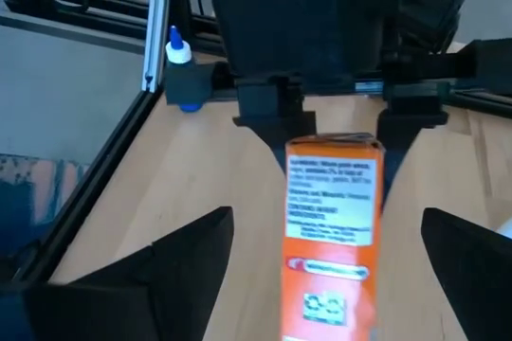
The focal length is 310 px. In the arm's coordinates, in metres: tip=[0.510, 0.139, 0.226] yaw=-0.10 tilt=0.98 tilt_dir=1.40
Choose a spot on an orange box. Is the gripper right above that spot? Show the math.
Orange box: at (336, 160)
Where the gripper would land: (321, 244)
Error right in the picture ≈ 0.003 m
Error up in the picture ≈ 0.028 m
Picture right, in the arm's axes = (cos(yaw), sin(yaw)) = (cos(-0.10), sin(-0.10)) = (0.995, -0.100)
Picture up, in the arm's axes = (-sin(yaw), cos(yaw)) = (0.100, 0.995)
Move = error right × picture right + error up × picture up = 0.003 × (0.995, -0.100) + 0.028 × (0.100, 0.995) = (0.006, 0.028) m
Target = tip + move = (0.510, 0.139) + (0.006, 0.028) = (0.516, 0.167) m
Length of the move = √(0.006² + 0.028²) = 0.029 m
Lined up (within 0.02 m)? 0.029 ≥ 0.02, so no
